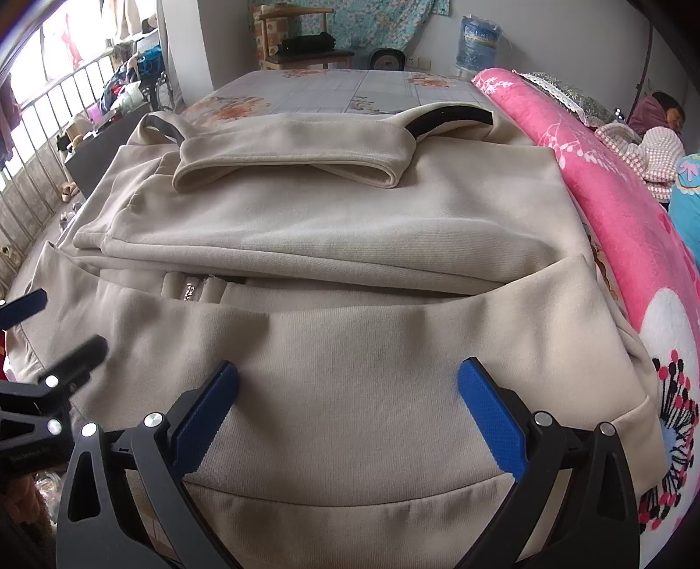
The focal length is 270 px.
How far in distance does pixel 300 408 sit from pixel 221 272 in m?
0.084

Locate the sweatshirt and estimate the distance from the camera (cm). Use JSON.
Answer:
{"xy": [350, 228], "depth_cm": 13.8}

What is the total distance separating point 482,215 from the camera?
15.0cm

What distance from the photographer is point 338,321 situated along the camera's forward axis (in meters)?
0.118

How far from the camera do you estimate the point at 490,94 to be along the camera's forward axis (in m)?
0.453

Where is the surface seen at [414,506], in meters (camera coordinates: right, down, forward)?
(0.026, 0.087, 0.077)

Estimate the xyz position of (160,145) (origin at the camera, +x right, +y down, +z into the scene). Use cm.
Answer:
(-22.7, -16.9, 23.4)

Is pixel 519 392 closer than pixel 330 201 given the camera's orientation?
Yes

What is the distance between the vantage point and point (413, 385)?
105mm

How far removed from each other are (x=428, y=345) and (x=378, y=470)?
0.190 feet

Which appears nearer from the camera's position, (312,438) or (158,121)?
(312,438)

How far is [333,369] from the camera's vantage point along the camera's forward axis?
0.359ft

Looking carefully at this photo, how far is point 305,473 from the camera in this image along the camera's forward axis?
0.085 m

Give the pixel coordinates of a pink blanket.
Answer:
(613, 219)

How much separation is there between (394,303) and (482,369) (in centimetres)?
5.1

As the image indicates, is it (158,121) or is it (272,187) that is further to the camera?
(158,121)

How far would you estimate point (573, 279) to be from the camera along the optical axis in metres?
0.103

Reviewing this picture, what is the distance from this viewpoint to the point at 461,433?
0.092 meters

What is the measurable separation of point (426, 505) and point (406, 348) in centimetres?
7.0
